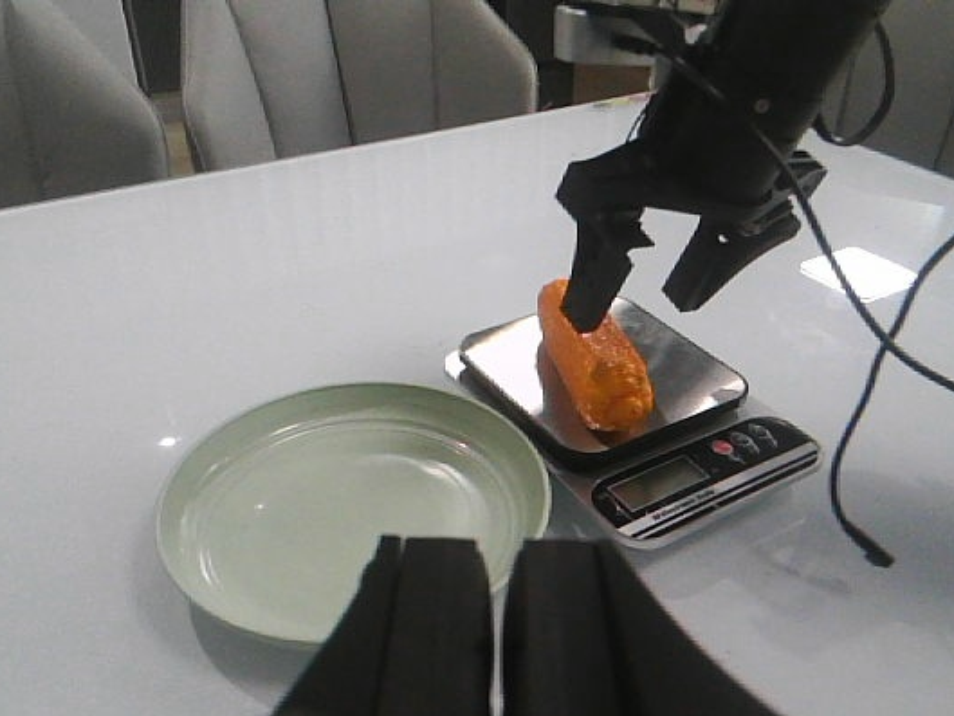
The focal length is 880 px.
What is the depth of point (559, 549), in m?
0.11
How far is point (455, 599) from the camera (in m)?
0.10
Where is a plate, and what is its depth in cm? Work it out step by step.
Location: (276, 509)
Edge pixels: (164, 561), (533, 449)
Span in pixels = √((533 − 164)² + (561 − 449)²) = 386 px
True span ≈ 19.4 cm
Depth = focal length × true span ÷ span in pixels = 880 × 19.4 ÷ 386 = 44.2 cm
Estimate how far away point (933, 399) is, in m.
0.58
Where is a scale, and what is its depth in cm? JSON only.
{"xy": [706, 455], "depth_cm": 49.4}
